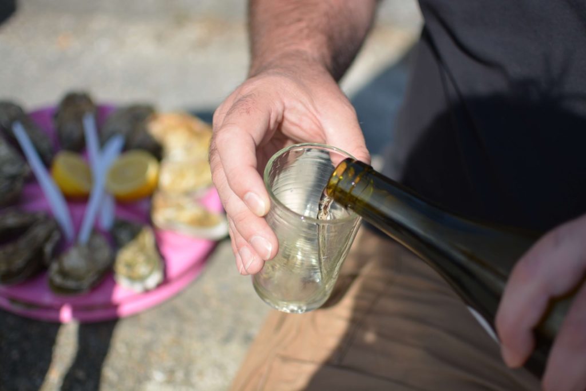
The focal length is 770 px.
How far is the clear glass tumbler at x=304, y=229 from pixel x=119, y=268? (Unit: centimetres) Answer in JSON.
=> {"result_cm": 39.4}
I'd like the distance from the camera to the clear glass tumbler at x=304, y=229. (Unit: centimetres) Answer in JSON.
=> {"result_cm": 45.9}
Looking at this photo, what's the depth of the wine bottle at x=445, y=244? (Unit: centimetres) Answer in JSON.
=> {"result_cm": 46.6}
